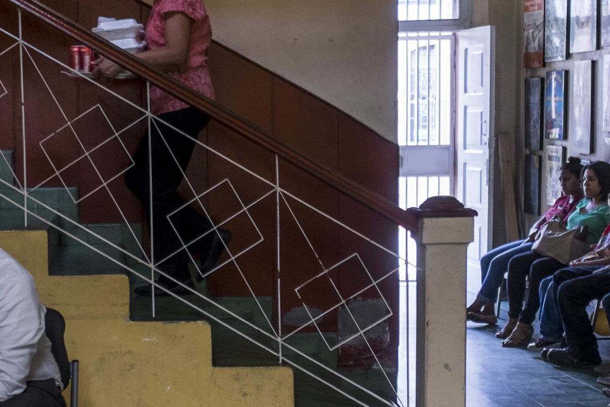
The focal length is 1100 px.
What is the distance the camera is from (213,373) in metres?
3.88

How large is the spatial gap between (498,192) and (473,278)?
796mm

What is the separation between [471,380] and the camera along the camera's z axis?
6075 millimetres

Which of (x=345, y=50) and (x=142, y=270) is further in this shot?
(x=345, y=50)

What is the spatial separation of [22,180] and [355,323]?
5.51 feet

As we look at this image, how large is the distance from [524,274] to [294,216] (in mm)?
2951

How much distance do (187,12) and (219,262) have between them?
1.45 m

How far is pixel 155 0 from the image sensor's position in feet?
14.8

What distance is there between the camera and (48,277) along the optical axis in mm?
3911

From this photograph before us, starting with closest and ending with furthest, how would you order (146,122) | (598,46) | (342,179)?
1. (342,179)
2. (146,122)
3. (598,46)

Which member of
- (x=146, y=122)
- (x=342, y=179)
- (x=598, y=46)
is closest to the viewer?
(x=342, y=179)

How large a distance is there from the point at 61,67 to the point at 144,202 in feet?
2.83

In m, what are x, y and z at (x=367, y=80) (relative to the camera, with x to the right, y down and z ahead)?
(0.31, -0.62, 5.67)

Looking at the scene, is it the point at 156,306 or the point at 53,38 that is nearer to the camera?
the point at 156,306

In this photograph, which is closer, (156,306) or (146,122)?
(156,306)

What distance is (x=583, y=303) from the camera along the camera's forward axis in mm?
6516

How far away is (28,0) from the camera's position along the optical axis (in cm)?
388

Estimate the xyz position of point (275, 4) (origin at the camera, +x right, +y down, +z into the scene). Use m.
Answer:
(-0.15, -1.00, 5.61)

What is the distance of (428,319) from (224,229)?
1344mm

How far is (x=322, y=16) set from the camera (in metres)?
5.64

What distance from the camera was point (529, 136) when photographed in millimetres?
9215

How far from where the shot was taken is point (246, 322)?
13.6 feet

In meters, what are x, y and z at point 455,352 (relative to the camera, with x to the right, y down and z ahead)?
(0.52, 0.52, 3.94)
